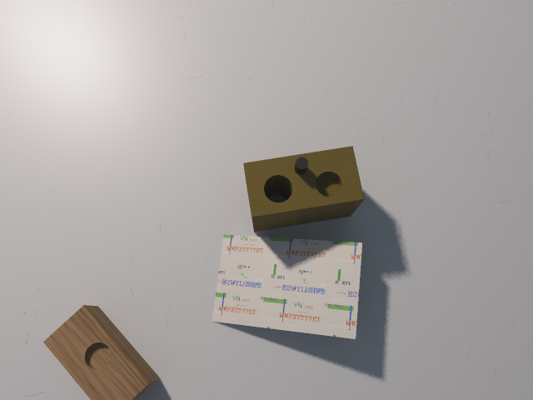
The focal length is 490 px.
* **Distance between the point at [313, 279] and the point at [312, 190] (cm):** 9cm
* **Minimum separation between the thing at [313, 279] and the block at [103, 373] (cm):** 7cm
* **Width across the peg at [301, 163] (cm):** 1cm
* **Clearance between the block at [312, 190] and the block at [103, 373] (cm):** 16cm
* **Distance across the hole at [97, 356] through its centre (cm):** 2cm
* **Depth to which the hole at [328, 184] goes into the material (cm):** 1cm
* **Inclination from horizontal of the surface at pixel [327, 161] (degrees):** 0 deg
